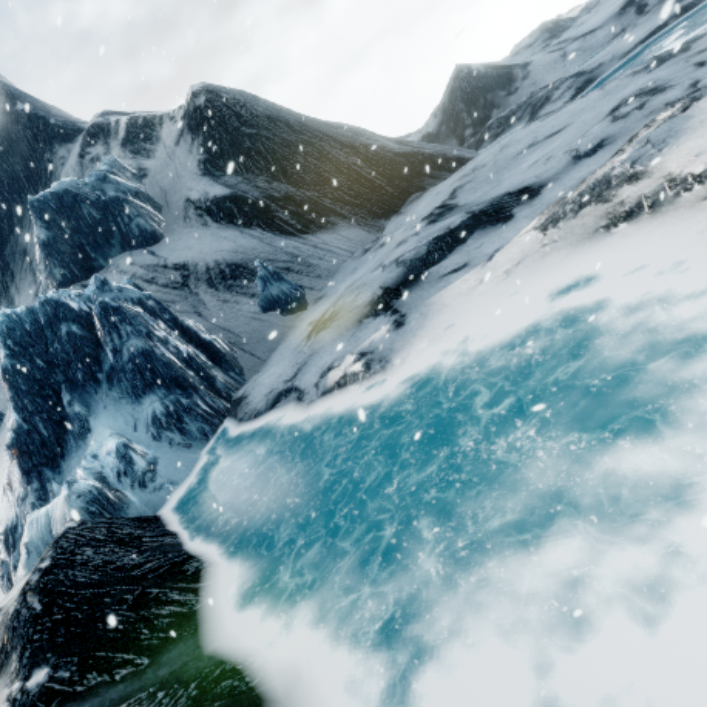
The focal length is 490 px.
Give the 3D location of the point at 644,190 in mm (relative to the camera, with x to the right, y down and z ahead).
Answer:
(3938, -2193, 7545)

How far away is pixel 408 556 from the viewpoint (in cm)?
465

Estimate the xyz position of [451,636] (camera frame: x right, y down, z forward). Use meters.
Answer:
(0.72, 2.13, 3.64)

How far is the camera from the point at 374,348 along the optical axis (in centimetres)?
930

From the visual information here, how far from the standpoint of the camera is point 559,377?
5728 mm

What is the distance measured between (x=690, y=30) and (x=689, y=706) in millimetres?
22144

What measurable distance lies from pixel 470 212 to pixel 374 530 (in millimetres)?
8720

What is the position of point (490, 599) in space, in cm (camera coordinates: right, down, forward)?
(102, 188, 375)

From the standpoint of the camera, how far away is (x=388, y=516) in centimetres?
539

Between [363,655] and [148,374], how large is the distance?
423 inches

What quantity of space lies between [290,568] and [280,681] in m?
1.68

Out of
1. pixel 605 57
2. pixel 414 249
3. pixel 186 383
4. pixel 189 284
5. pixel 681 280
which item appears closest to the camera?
pixel 681 280

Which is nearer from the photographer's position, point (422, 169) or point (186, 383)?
point (186, 383)

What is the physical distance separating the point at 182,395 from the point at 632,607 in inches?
444

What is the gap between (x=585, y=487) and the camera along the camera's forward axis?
13.8 feet

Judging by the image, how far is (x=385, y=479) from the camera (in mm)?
6057

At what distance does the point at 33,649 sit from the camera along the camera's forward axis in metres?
5.01

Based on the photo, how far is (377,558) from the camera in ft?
16.0

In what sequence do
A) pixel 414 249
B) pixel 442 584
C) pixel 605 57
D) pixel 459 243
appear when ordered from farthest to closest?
1. pixel 605 57
2. pixel 414 249
3. pixel 459 243
4. pixel 442 584

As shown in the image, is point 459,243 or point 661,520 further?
point 459,243

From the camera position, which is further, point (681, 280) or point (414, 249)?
point (414, 249)

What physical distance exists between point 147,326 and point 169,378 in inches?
83.2

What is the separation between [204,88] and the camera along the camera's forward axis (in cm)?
2449
